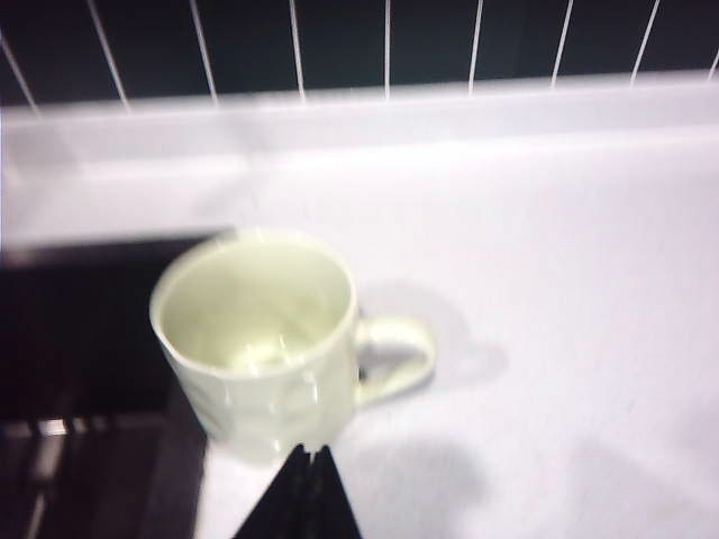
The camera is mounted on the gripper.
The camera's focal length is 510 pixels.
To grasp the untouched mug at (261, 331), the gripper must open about 87 mm.
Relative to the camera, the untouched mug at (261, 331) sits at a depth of 298 mm.
